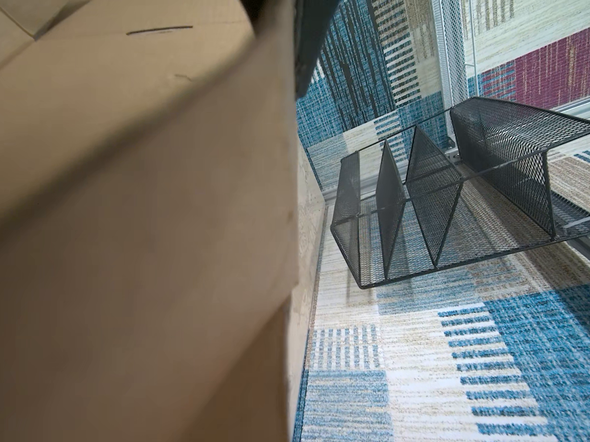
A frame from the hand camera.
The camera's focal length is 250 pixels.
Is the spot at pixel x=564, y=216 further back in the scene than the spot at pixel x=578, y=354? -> Yep.
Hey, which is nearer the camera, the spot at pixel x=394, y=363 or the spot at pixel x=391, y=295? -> The spot at pixel x=394, y=363.
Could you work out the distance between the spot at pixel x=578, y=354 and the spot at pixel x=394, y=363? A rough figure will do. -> Roughly 19 cm.
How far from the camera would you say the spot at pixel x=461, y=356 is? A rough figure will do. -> Roughly 32 cm.
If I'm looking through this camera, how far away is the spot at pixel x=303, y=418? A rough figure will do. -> Roughly 32 cm.
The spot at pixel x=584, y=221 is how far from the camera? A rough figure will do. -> Roughly 32 cm.
